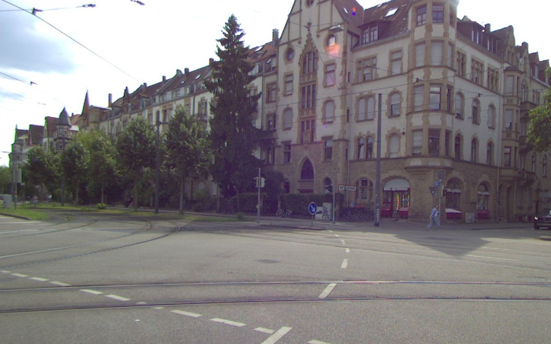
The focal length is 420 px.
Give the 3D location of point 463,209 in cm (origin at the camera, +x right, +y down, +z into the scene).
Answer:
(1703, 324, 3684)

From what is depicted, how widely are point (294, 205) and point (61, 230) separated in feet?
75.6

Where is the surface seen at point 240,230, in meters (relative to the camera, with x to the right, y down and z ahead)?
(-1.55, 2.54, 18.90)

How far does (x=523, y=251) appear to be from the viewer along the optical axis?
12828mm

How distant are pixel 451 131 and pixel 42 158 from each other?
5389cm

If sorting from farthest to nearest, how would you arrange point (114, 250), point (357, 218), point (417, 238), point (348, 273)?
point (357, 218), point (417, 238), point (114, 250), point (348, 273)

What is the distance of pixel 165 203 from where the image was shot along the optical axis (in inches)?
2113

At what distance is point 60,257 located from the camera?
996 cm

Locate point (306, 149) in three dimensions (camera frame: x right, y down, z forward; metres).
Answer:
(3.25, -2.24, 43.02)

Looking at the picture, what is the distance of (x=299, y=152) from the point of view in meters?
43.8

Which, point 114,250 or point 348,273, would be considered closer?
point 348,273

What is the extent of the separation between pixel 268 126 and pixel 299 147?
199 inches

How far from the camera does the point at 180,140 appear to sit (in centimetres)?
3295

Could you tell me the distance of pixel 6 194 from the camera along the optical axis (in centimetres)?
3694

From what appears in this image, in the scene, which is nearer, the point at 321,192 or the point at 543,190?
the point at 321,192

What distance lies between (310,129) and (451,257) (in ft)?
108

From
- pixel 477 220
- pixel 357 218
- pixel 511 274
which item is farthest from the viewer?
pixel 477 220

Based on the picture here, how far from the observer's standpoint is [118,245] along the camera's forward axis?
12.1 m

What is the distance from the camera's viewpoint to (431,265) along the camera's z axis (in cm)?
933

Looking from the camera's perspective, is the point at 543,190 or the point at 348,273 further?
the point at 543,190

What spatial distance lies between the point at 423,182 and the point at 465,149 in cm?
659

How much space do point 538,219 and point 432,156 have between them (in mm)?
10024

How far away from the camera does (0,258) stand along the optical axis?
934cm
